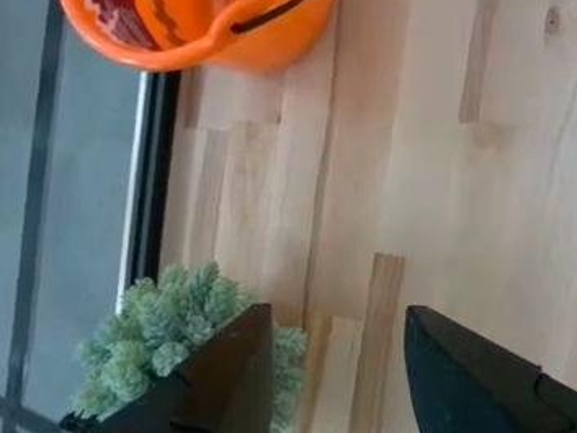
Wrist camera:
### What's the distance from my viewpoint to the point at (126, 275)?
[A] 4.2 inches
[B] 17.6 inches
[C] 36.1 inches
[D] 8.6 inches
B

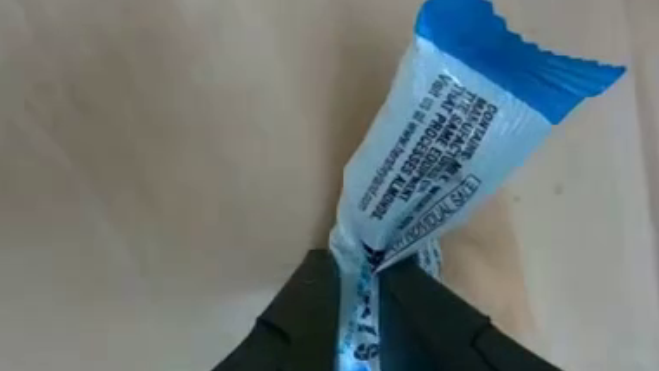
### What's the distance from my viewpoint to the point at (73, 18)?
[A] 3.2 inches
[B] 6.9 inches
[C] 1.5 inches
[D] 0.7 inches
A

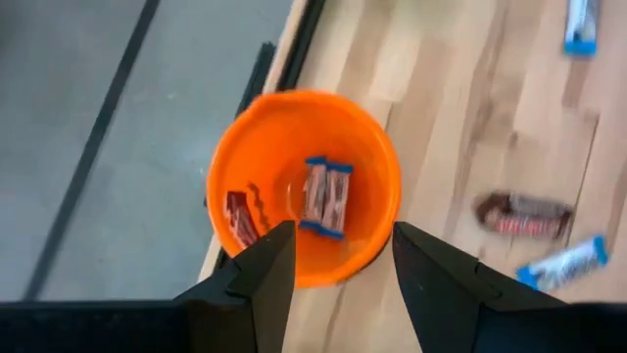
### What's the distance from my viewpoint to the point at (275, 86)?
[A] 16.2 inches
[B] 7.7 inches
A

